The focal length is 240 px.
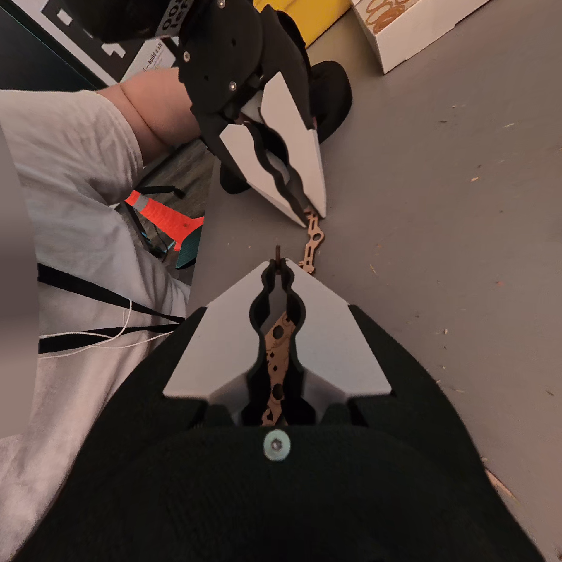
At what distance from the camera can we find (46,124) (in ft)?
0.89

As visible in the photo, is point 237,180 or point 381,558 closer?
point 381,558

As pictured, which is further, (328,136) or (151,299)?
(151,299)

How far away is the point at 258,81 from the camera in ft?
0.54

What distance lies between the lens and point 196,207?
204.5 cm

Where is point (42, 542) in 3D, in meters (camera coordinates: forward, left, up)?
(0.041, 0.042, -0.046)

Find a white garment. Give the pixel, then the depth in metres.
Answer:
(76, 188), 0.283 metres

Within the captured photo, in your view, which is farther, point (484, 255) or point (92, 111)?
point (92, 111)

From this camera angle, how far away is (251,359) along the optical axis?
0.241 feet

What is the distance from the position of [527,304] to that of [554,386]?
0.114 ft

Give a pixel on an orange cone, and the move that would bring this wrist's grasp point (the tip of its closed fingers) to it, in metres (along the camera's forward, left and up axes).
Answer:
(164, 214), offset (1.530, 0.831, 0.462)

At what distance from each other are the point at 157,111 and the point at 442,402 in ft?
1.43

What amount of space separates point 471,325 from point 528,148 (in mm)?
107

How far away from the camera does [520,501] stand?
0.09m

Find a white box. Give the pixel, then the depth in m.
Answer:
(404,33), 0.200 m

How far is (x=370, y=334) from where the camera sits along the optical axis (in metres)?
0.08

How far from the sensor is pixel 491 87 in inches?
6.25

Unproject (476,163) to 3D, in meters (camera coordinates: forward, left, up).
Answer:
(0.146, -0.121, 0.073)

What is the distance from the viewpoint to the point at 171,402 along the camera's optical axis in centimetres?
6.2

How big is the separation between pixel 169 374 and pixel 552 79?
9.90 inches
